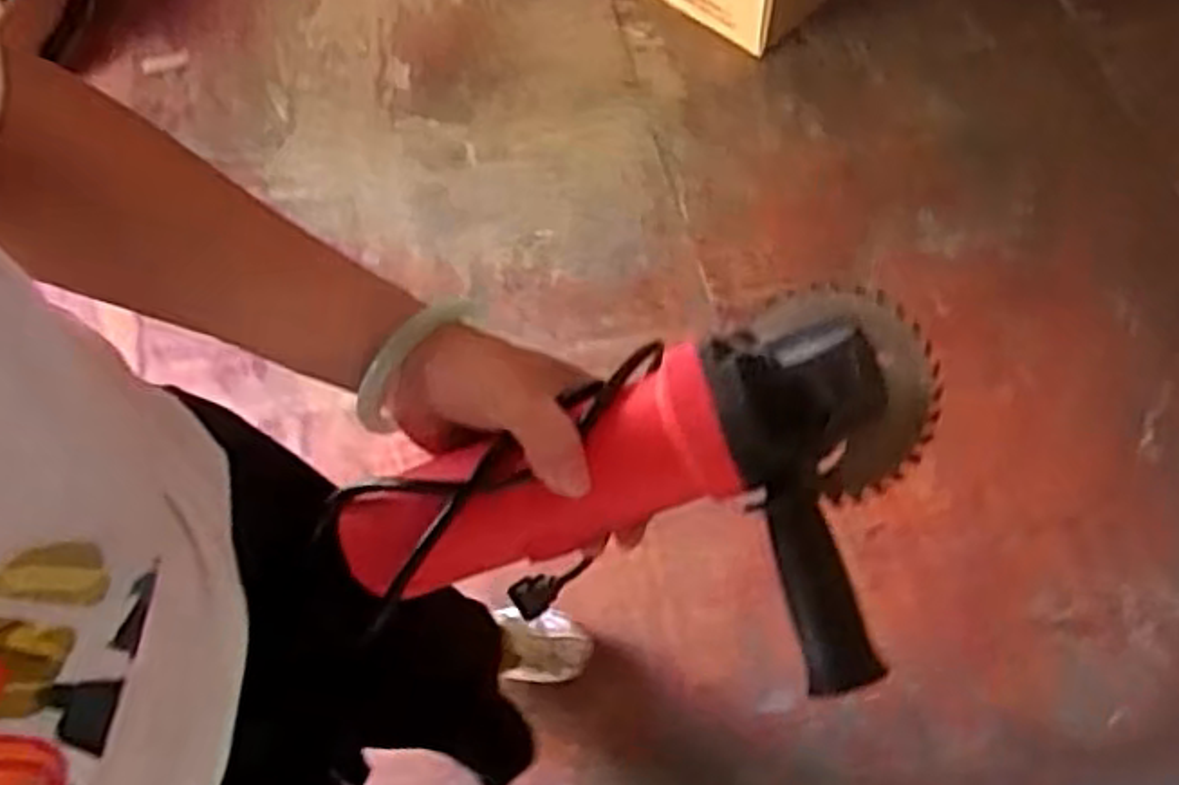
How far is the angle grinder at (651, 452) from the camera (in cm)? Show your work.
Edges: (343, 489), (876, 489)
True size ≈ 23.0 cm
Size in pixels = 876 - 343 = 533 px
Focal length ≈ 1030 px
Distance from the camera = focal length × true size / size in pixels = 1030 × 23.0 / 533 = 44.4 cm
